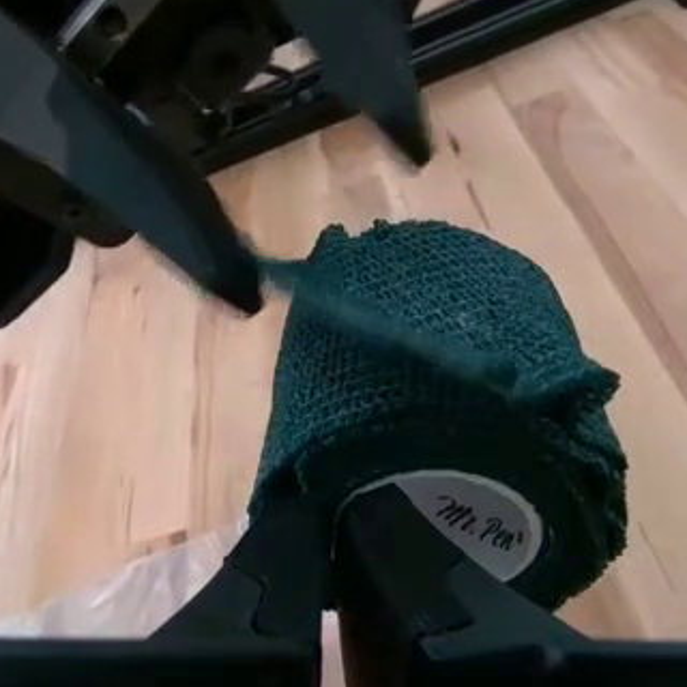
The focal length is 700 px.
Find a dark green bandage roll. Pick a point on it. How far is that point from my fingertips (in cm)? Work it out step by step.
Where the fingertips would meet: pixel (327, 504), depth ≈ 11.0 cm
Dark green bandage roll: pixel (441, 378), depth ≈ 9.7 cm
Forward = object depth - fingertip depth = 9.7 - 11.0 = -1.3 cm
Right of the fingertips ≈ 1.5 cm
Down from the fingertips ≈ -2.0 cm
Straight-line distance = √(forward² + right² + down²) = √((-1.3)² + 1.5² + (-2.0)²) = 2.8 cm
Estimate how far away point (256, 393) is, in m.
0.390
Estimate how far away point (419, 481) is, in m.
0.101
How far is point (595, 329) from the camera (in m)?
0.325
